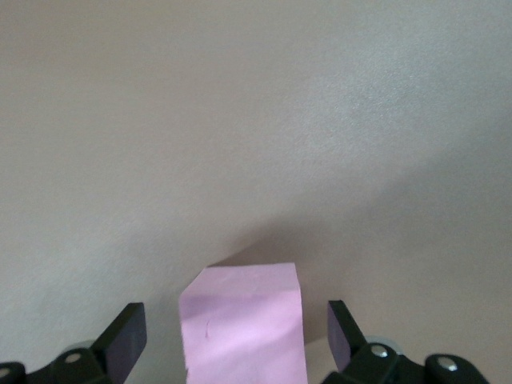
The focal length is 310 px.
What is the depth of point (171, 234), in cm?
21.5
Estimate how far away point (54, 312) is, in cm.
22.1
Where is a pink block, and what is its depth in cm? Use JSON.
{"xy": [241, 312], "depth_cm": 15.7}
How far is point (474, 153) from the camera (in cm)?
20.5
